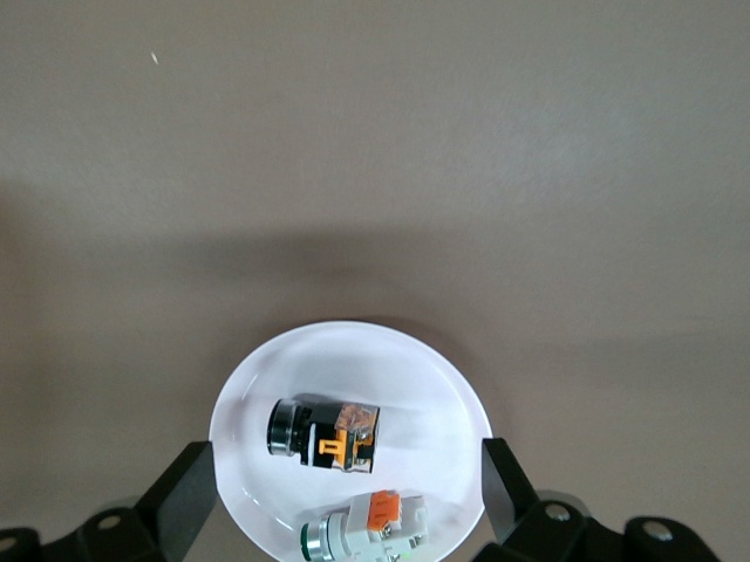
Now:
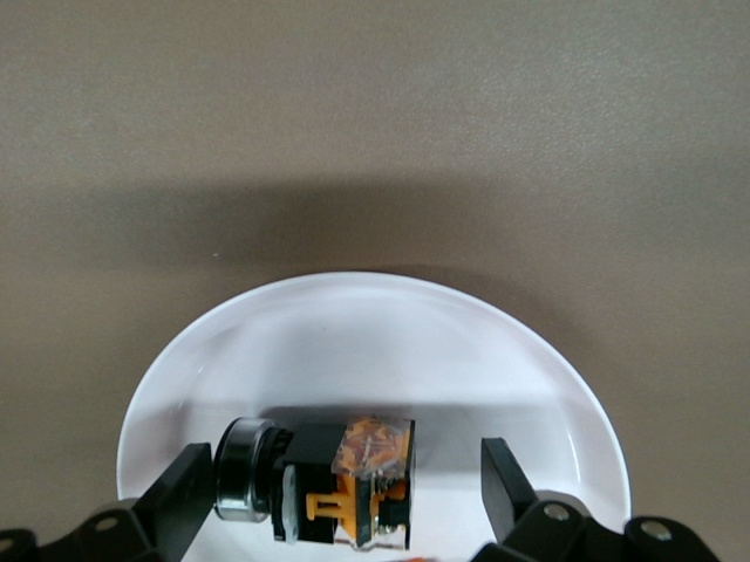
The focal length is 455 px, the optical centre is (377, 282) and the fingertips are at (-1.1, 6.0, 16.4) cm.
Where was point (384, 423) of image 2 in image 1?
[363, 407]
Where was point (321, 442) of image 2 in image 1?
[327, 415]
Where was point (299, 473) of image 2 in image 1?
[317, 428]
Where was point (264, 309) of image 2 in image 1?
[295, 341]
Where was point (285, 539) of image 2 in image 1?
[307, 463]
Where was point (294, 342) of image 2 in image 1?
[312, 359]
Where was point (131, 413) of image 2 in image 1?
[218, 402]
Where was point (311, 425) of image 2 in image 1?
[321, 406]
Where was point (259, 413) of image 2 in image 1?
[291, 400]
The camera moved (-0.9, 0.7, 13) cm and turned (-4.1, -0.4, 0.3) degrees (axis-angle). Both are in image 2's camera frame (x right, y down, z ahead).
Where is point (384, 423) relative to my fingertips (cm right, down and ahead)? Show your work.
In image 1: (363, 407)
Lens distortion: small
With the camera's turn undone = (363, 407) rotated by (4.1, 0.4, -0.3) degrees = (367, 373)
Disparity in y = 373 − 423 = -50 px
Pixels from centre = 373 − 282 = 91 px
Depth = (focal length × move down − pixels from centre × move ahead) / disparity = (455 × 0.7 − 91 × 13) / (-50) = (318.5 − 1183) / (-50) = -864.5 / (-50) = 17.3 cm
Right of the camera = (x − centre x) × depth / focal length = (384 − 377) × 17.3 / 455 = 0.3 cm
Down from the camera = (y − centre y) × depth / focal length = (423 − 282) × 17.3 / 455 = 5.4 cm
Offset = (right, down, depth) − fingertips = (0.3, 5.4, 17.3) − (-1.1, 6.0, 16.4) = (1.4, -0.6, 0.9) cm
Would closing now pinch that exact spot? maybe
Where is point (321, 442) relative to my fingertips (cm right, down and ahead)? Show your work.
In image 1: (327, 415)
Lens distortion: small
With the camera's turn undone = (327, 415) rotated by (4.1, 0.4, -0.3) degrees = (332, 380)
Disparity in y = 380 − 442 = -62 px
Pixels from centre = 380 − 282 = 98 px
Depth = (focal length × move down − pixels from centre × move ahead) / disparity = (455 × 0.7 − 98 × 13) / (-62) = (318.5 − 1274) / (-62) = -955.5 / (-62) = 15.4 cm
Right of the camera = (x − centre x) × depth / focal length = (321 − 377) × 15.4 / 455 = -1.9 cm
Down from the camera = (y − centre y) × depth / focal length = (442 − 282) × 15.4 / 455 = 5.4 cm
Offset = (right, down, depth) − fingertips = (-1.9, 5.4, 15.4) − (-1.1, 6.0, 16.4) = (-0.8, -0.6, -1.0) cm
Would closing now pinch that exact spot? yes
